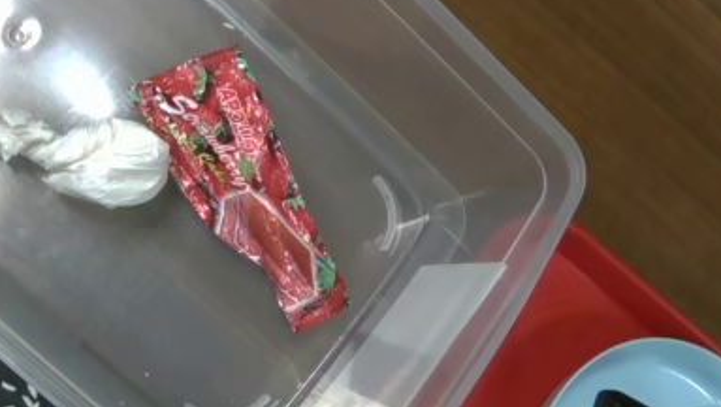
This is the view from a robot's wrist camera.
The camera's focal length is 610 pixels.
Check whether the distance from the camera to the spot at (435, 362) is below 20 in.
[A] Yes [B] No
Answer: A
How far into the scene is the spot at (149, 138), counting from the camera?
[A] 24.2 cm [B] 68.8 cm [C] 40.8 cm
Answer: A
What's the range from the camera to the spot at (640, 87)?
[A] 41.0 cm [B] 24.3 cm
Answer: A
